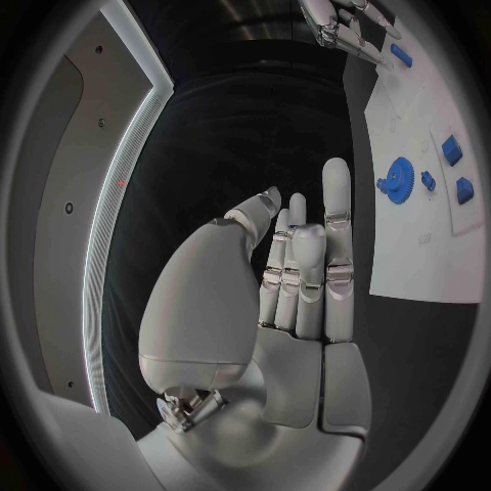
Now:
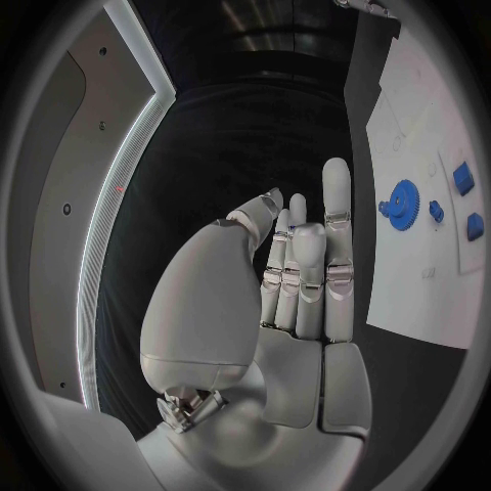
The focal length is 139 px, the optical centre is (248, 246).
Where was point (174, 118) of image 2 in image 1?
[172, 110]
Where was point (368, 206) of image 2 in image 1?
[368, 186]
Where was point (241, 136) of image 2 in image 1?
[242, 124]
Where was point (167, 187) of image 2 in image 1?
[169, 178]
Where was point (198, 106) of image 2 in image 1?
[197, 97]
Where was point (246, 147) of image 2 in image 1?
[246, 135]
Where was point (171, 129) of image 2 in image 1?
[170, 121]
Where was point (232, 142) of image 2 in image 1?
[233, 131]
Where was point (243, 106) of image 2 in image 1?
[243, 95]
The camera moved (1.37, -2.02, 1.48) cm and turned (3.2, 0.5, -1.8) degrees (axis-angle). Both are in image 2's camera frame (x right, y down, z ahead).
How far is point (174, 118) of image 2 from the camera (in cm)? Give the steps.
Match in image 1: (172, 110)
Lens distortion: too large to triangulate
Estimated depth ≈ 110.0 cm
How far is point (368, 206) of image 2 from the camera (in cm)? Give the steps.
Match in image 1: (368, 186)
Lens distortion: too large to triangulate
Estimated depth ≈ 27.2 cm
